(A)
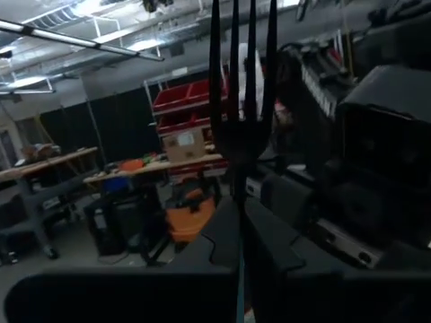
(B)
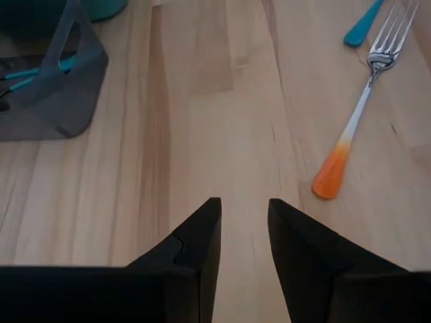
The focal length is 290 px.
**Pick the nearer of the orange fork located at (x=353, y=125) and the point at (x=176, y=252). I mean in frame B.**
the point at (x=176, y=252)

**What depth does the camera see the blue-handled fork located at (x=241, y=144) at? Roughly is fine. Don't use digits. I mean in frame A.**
ten centimetres

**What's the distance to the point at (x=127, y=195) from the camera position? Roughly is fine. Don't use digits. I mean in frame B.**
twenty-six centimetres

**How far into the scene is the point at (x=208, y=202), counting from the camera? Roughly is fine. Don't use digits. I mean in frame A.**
two hundred fifty-three centimetres

